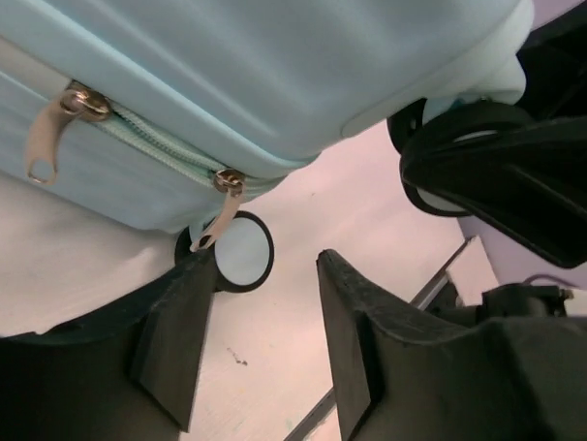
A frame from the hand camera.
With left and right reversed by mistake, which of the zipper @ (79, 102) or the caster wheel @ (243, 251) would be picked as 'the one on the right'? the zipper
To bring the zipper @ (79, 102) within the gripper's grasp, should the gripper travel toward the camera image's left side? yes
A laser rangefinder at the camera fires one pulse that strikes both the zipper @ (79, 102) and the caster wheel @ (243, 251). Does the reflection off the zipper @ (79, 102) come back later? no
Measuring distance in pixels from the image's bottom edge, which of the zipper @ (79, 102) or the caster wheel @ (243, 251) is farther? the zipper
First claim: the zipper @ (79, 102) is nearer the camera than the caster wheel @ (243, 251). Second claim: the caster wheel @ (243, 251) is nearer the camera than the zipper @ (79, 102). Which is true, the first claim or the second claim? the first claim
